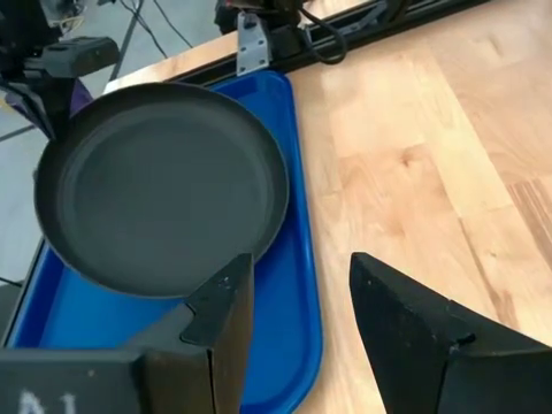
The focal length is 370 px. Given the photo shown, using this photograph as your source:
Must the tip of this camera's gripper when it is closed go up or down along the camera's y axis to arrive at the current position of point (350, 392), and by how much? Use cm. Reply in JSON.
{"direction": "down", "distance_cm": 12.1}

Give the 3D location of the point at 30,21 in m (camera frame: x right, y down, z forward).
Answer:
(-0.206, -0.156, 0.305)

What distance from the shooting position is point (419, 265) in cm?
31.8

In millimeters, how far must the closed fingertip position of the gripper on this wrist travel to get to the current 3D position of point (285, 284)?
247

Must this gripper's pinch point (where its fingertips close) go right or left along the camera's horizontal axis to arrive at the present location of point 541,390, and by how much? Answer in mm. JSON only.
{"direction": "right", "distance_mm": 22}

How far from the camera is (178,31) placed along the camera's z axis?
291.0cm

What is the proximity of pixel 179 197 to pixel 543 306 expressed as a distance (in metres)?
0.34

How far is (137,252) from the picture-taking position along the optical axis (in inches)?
15.07

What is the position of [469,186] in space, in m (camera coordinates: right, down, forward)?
(0.176, -0.018, 0.342)

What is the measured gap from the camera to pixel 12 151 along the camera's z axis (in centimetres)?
278.5

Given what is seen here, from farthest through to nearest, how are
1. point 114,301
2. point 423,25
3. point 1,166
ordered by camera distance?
point 1,166 → point 423,25 → point 114,301

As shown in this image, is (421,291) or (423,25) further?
(423,25)

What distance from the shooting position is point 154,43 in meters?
2.92

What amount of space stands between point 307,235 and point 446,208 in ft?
0.42

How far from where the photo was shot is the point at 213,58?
0.62m

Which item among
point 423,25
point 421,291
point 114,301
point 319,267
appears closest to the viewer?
point 421,291

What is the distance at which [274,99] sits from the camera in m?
0.52

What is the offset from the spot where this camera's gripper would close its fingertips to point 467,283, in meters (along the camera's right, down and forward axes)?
(0.144, 0.040, 0.187)

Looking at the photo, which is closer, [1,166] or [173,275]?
[173,275]

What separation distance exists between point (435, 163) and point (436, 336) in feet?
1.11

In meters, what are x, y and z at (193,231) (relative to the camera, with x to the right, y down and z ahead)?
(-0.088, 0.027, 0.396)

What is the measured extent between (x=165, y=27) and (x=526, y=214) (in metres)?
3.36

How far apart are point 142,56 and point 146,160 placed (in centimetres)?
288.2

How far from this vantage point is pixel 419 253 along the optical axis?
324mm

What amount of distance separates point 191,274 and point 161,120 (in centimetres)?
17.6

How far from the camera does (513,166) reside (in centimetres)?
33.8

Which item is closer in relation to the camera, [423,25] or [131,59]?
[423,25]
